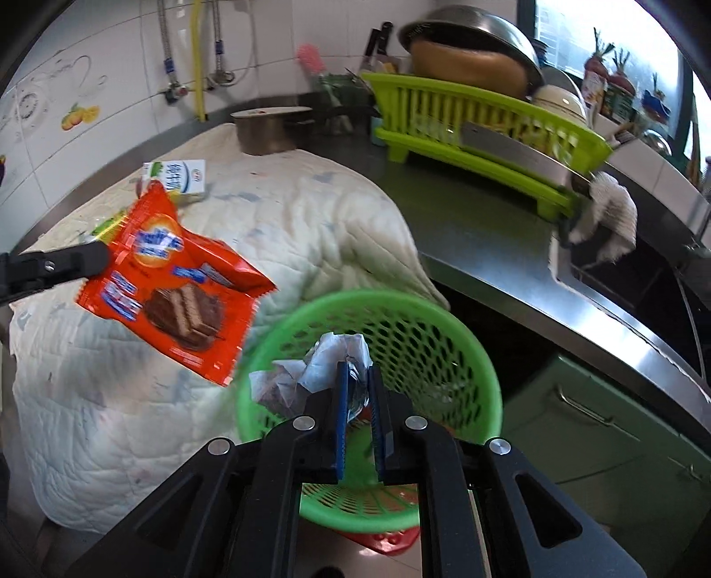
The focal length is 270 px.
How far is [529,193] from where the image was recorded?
348 mm

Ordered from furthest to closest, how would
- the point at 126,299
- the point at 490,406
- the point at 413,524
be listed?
the point at 490,406, the point at 413,524, the point at 126,299

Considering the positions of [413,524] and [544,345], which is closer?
[413,524]

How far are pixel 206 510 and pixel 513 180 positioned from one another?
0.474 metres

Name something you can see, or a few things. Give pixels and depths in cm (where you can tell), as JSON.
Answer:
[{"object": "steel pot", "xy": [267, 129], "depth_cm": 46.1}, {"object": "crumpled grey-white paper", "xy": [320, 369], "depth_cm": 12.8}, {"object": "sink", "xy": [622, 276]}, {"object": "basket", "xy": [445, 329], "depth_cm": 31.5}, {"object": "lime dish rack", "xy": [486, 122], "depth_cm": 31.6}]

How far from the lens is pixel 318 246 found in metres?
0.312

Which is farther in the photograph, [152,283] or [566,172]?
[566,172]

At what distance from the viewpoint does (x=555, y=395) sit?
290mm

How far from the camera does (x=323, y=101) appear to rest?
0.554 metres

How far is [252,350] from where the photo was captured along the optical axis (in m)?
0.286

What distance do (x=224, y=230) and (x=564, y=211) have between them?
0.521 meters

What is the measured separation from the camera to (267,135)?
47.2cm

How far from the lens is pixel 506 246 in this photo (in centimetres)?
30.9

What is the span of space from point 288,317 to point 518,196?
44.2 cm

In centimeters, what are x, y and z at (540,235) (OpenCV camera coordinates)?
(27.6, -9.9, 33.1)

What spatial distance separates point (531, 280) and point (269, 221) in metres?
0.327

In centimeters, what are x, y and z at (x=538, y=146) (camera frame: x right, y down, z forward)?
(27.6, -23.3, 29.1)

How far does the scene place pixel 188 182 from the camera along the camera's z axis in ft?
1.113
